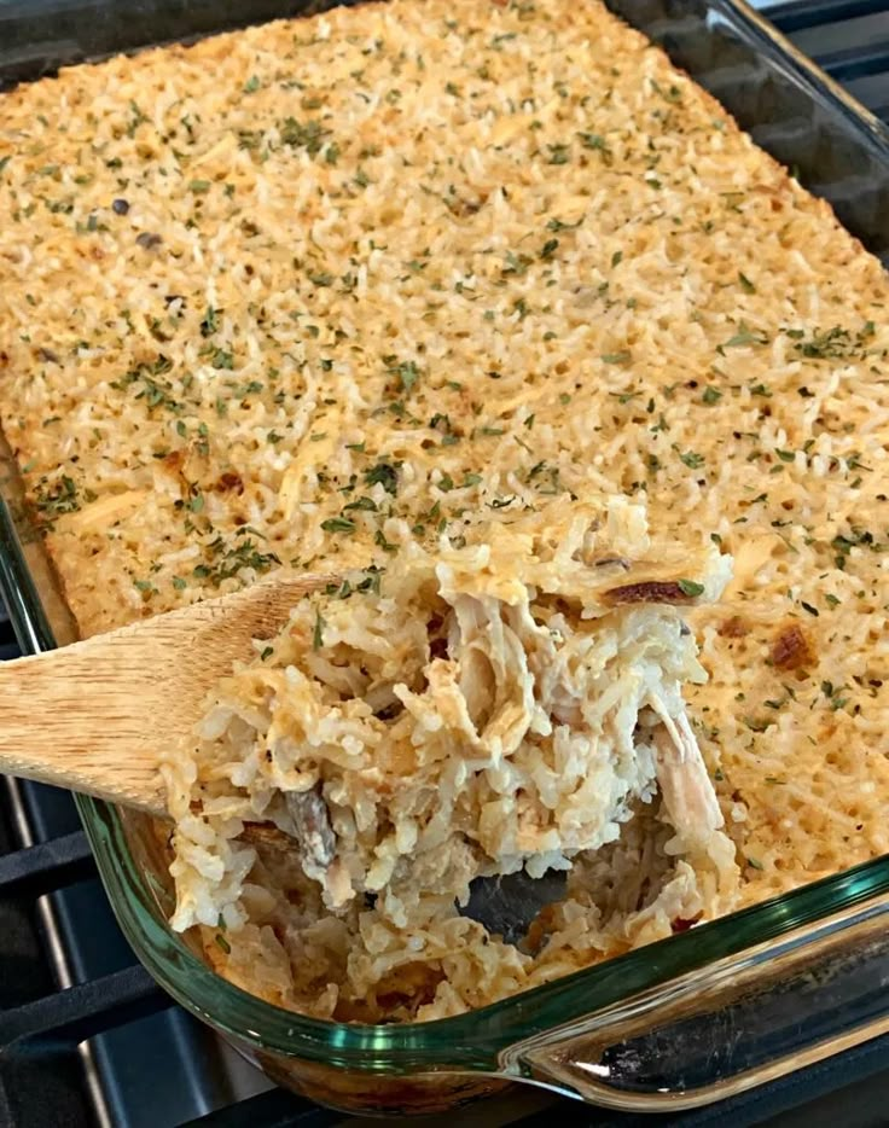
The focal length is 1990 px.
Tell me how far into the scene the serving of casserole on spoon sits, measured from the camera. That's 0.361 m.
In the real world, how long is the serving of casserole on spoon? around 0.123 m
